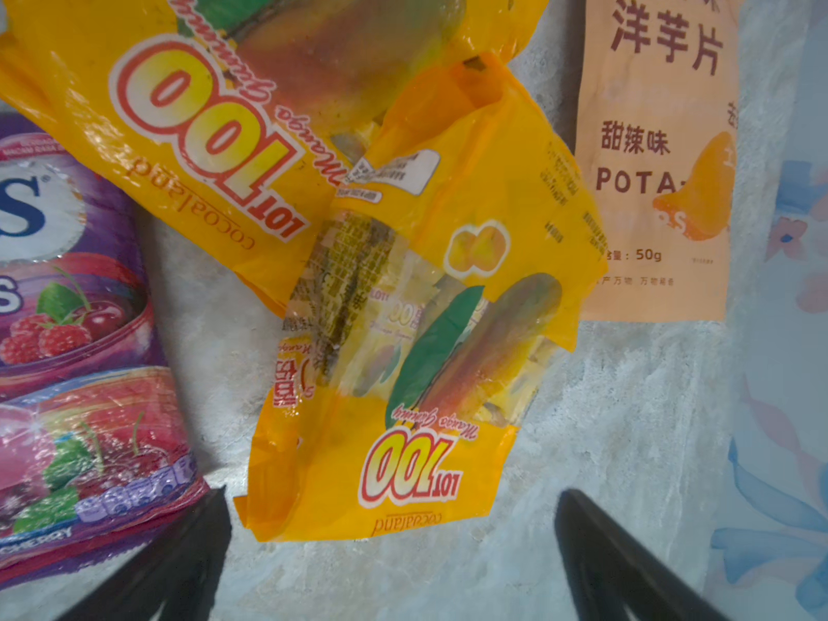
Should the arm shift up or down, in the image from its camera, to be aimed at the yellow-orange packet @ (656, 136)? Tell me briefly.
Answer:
Nudge it up.
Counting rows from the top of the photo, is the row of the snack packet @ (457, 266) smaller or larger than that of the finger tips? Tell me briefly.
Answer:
The row number is smaller for the snack packet @ (457, 266).
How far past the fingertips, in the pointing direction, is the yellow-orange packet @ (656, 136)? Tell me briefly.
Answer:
7.0in or so.
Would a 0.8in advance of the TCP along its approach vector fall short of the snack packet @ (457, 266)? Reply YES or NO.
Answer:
YES
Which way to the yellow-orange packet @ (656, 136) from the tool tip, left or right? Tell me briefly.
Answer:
Right, judging by the image.
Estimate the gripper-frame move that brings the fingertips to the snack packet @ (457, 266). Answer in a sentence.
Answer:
It's 0.6in to the right, 2.1in up and 1.3in forward in the gripper's frame.
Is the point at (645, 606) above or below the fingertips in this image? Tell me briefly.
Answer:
In the image, the point at (645, 606) is below the fingertips.
